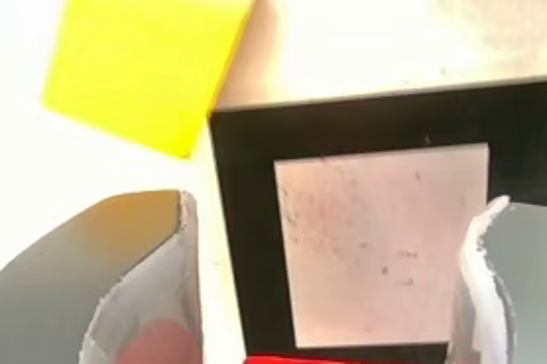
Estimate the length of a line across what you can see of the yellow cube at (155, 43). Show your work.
Actual size: about 3.9 cm
Opposite edges: (66, 8), (225, 70)
Size in the image = sqrt((225 - 66)^2 + (70 - 8)^2) = 171 px
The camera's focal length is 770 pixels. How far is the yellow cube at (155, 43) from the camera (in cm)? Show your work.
Depth = focal length * actual size / size in the image = 770 * 3.9 / 171 = 17.6 cm
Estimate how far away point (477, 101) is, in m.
0.212
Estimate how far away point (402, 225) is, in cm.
23.6
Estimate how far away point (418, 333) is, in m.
0.257
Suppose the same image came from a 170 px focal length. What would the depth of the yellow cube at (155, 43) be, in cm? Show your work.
Depth = focal length * actual size / size in the image = 170 * 3.9 / 171 = 3.9 cm
